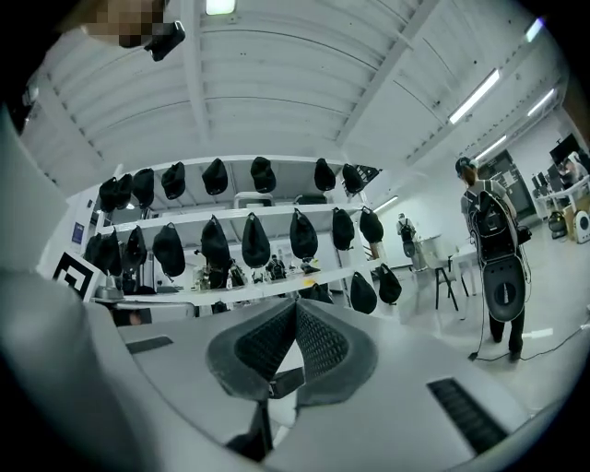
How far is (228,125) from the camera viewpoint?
1.449 meters

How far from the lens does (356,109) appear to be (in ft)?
4.682

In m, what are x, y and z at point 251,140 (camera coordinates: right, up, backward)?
(-0.631, 1.289, -1.750)

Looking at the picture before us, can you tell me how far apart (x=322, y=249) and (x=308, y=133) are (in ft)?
8.989

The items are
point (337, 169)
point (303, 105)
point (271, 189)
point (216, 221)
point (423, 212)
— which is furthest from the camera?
point (423, 212)

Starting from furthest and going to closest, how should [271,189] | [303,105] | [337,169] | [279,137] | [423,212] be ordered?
[423,212] > [279,137] > [303,105] > [337,169] > [271,189]

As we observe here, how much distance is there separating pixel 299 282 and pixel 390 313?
2.407 ft

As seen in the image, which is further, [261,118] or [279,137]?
[279,137]

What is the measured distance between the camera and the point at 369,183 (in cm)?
395.5

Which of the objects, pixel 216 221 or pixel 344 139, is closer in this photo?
pixel 216 221

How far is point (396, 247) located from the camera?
416.2 centimetres

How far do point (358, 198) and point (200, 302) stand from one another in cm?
123.1

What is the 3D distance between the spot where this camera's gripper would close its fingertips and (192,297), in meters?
0.696

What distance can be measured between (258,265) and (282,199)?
0.940 metres

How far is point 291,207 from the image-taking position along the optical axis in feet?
2.697

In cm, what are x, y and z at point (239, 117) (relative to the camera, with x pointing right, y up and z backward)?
(-69.7, 140.7, -138.9)

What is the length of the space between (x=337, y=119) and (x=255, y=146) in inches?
49.67

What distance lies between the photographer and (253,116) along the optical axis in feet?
4.693

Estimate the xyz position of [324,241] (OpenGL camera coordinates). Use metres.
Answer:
(0.759, -0.297, -3.662)

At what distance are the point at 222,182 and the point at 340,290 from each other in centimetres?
348.2

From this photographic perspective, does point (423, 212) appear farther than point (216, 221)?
Yes

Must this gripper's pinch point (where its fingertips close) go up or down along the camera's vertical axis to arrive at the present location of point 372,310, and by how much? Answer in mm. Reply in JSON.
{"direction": "down", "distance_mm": 408}

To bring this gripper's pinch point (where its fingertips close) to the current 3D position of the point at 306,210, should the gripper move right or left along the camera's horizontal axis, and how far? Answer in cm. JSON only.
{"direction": "right", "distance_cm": 7.3}

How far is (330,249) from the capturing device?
3.514m

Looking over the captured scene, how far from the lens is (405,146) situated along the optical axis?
2.158 m

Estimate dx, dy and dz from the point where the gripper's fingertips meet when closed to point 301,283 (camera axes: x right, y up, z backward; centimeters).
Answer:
(4.0, -21.9, -59.0)

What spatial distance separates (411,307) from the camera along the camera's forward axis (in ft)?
5.082
